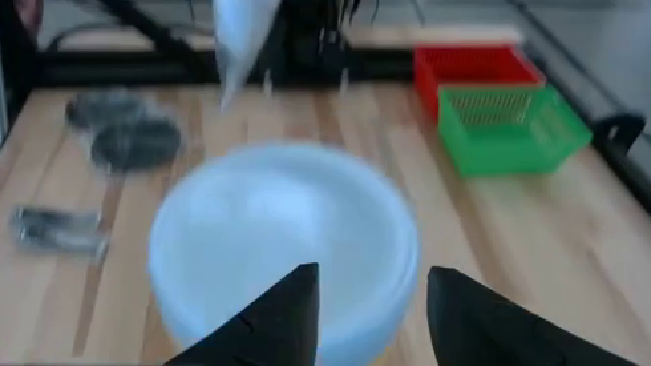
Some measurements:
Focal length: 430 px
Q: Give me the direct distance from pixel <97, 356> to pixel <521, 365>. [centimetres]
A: 36.3 centimetres
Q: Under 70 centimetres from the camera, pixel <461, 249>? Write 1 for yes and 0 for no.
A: 1
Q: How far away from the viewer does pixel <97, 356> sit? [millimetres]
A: 336 millimetres
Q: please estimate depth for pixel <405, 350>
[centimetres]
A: 35.4 centimetres
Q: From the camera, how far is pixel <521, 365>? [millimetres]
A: 61 millimetres
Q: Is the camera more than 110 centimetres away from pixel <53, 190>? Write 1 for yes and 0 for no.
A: 0
